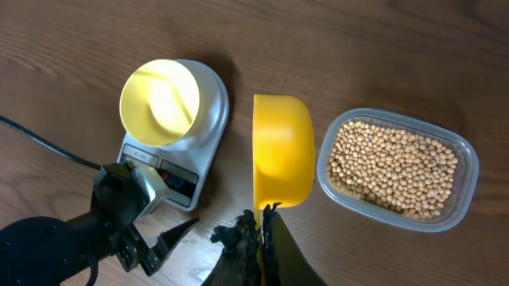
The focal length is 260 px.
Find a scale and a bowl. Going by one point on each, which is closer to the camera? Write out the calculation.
Scale: pixel (180, 159), depth ≈ 39.5 cm
Bowl: pixel (386, 119), depth ≈ 30.2 cm
Depths: 30.2 < 39.5
Answer: bowl
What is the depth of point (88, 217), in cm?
28.2
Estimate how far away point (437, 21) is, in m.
0.359
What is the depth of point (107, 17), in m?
0.478
